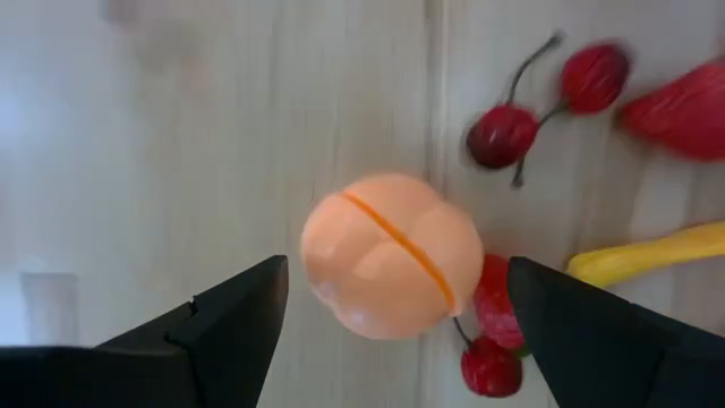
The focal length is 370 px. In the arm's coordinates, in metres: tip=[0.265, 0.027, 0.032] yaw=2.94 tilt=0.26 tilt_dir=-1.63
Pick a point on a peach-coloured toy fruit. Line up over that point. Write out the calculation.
Peach-coloured toy fruit: at (391, 255)
Spot straight below the gripper: (399, 271)
Gap right in the picture ≈ -0.003 m
Gap up in the picture ≈ 0.006 m
Picture right, in the arm's axes = (cos(yaw), sin(yaw)) = (cos(2.94), sin(2.94)) = (-0.980, 0.200)
Picture up, in the arm's axes = (-sin(yaw), cos(yaw)) = (-0.200, -0.980)
Move = gap right · picture right + gap up · picture up = -0.003 · (-0.980, 0.200) + 0.006 · (-0.200, -0.980) = (0.002, -0.006) m
Goal = tip + move = (0.265, 0.027) + (0.002, -0.006) = (0.267, 0.021) m
Distance to move = √(0.002² + (-0.006)²) = 0.006 m
Already lined up (within 0.02 m)? 0.006 < 0.02, so yes
